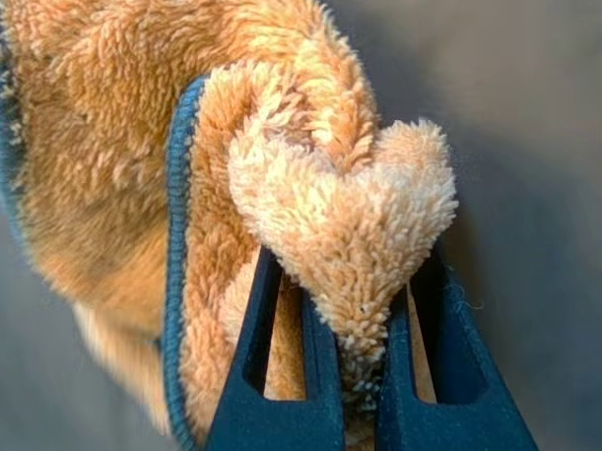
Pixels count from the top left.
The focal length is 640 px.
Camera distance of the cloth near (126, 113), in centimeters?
~13.1 cm

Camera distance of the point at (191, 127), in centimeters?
~12.0 cm

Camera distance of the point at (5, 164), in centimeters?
~13.9 cm

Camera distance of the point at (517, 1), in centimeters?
~12.2 cm

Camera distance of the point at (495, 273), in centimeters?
~15.8 cm

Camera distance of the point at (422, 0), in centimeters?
~13.0 cm

